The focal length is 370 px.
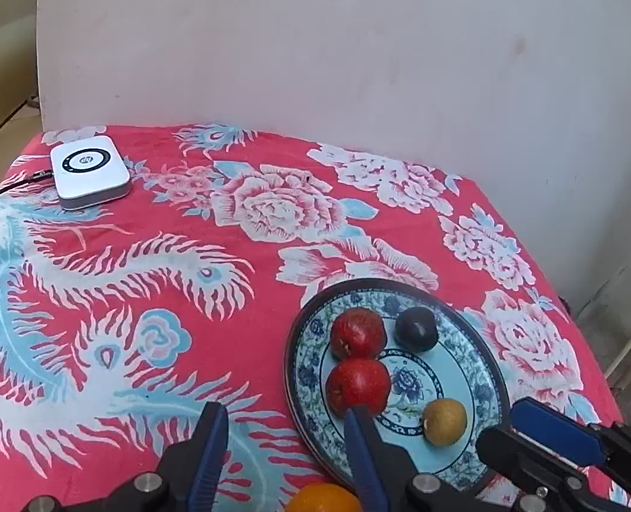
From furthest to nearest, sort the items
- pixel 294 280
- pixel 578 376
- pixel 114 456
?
pixel 578 376, pixel 294 280, pixel 114 456

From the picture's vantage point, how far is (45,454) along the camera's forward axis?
11.1 cm

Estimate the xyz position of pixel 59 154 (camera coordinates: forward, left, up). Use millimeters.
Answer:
(250, 214, 99)

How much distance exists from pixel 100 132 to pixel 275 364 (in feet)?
0.973

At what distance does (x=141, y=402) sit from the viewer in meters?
0.148

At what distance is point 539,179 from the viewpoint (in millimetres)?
517

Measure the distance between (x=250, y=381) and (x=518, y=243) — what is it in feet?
1.259

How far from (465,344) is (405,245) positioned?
10.9 centimetres

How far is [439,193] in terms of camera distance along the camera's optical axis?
42.3 centimetres

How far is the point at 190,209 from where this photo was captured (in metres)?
0.258

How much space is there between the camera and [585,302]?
2.986 feet

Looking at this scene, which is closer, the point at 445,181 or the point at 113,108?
the point at 113,108

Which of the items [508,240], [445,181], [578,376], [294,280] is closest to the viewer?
[294,280]

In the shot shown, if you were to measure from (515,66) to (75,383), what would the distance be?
0.541 m

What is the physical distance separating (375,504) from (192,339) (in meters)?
0.141

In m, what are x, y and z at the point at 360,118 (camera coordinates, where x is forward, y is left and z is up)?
(0.399, -0.054, 0.160)

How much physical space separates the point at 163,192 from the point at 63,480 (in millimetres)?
219

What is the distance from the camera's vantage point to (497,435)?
0.403 ft

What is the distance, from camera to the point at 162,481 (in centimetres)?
6.5

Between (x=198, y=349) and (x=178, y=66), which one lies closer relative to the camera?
(x=198, y=349)

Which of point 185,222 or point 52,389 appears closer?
point 52,389

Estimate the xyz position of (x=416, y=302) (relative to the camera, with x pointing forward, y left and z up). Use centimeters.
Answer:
(24.2, -6.9, -3.0)

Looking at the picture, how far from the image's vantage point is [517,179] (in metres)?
0.510
